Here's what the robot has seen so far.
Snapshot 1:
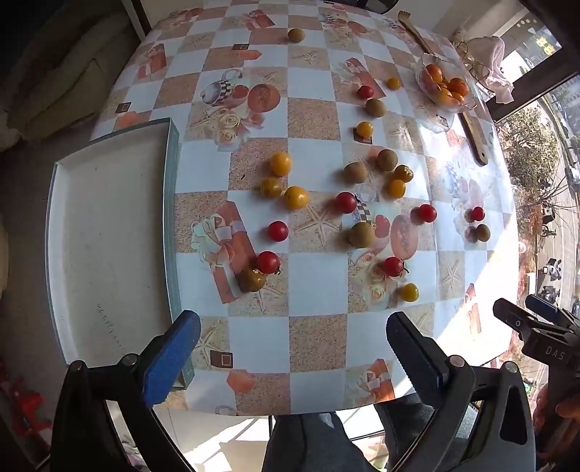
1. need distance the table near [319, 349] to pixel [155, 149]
Around 30.6 centimetres, point to point.
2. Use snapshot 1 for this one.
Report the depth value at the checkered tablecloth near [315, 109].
Depth: 24.5 centimetres.
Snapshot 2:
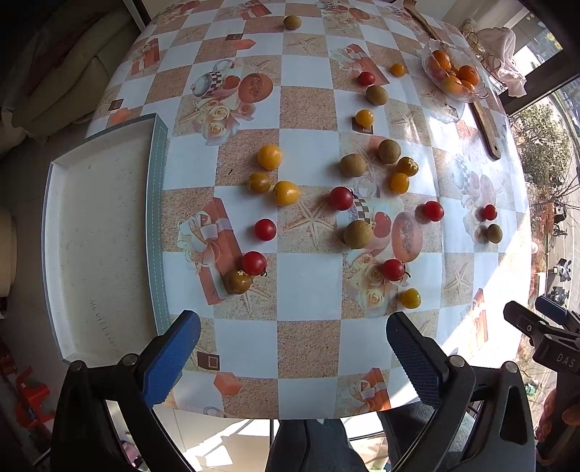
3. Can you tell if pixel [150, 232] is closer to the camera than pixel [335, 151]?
yes
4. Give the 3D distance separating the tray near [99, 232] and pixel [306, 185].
Roughly 25.3 centimetres in a straight line.
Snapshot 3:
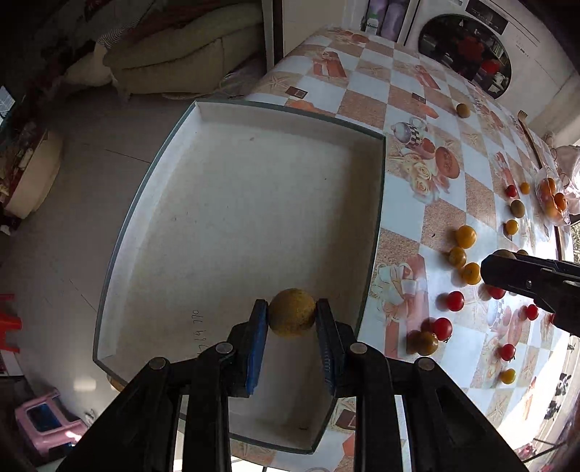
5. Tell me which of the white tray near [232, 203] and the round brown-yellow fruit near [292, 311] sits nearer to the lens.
The round brown-yellow fruit sits closer.
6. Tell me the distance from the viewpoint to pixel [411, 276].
It's 19.1 centimetres away.
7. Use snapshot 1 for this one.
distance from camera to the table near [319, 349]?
Around 22.8 centimetres.
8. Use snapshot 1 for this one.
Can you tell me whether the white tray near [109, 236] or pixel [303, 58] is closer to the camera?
The white tray near [109, 236] is in front.
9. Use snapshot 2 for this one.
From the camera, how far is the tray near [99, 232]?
Depth: 19.6 centimetres.
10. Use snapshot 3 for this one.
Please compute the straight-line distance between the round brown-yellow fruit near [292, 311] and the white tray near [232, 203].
Just about 12.8 centimetres.
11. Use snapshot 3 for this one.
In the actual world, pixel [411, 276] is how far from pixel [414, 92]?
Approximately 31.2 centimetres.
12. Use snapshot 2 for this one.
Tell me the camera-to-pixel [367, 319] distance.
I'd estimate 21.6 centimetres.
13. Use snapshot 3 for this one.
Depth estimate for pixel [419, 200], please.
The camera is 21.2 centimetres from pixel [419, 200].
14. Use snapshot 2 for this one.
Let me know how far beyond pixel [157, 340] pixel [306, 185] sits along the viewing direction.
Pixel [306, 185] is farther by 14.2 centimetres.
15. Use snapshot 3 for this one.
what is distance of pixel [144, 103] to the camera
About 102.4 centimetres from the camera.
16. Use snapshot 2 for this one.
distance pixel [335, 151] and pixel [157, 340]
They're about 22.5 centimetres apart.
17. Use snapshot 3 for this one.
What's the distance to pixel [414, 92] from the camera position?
Pixel [414, 92] sits about 26.7 centimetres away.
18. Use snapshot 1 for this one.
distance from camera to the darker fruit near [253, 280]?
Roughly 20.8 centimetres.
